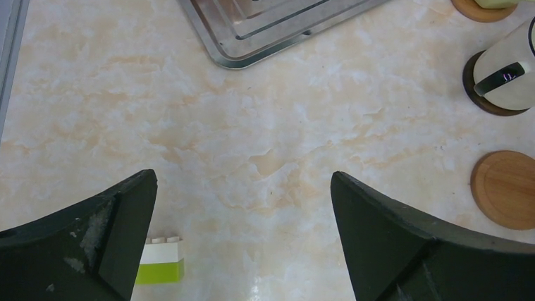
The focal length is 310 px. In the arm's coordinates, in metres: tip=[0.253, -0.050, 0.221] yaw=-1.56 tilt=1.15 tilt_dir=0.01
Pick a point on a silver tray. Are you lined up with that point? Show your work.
Silver tray: at (255, 10)
Going straight down, the gripper lands at: (241, 207)
Error right in the image ≈ 0.018 m
Error up in the image ≈ 0.258 m
Image right, in the arm's axes = (cos(yaw), sin(yaw)) = (cos(-1.56), sin(-1.56)) = (0.011, -1.000)
Image up, in the arm's axes = (-sin(yaw), cos(yaw)) = (1.000, 0.011)
Move = error right * image right + error up * image up = 0.018 * (0.011, -1.000) + 0.258 * (1.000, 0.011) = (0.258, -0.015) m
New position = tip + move = (0.253, -0.050) + (0.258, -0.015) = (0.511, -0.065) m
Distance to move = sqrt(0.258^2 + (-0.015)^2) = 0.258 m
Lined up (within 0.02 m)? 0.258 >= 0.02, so no
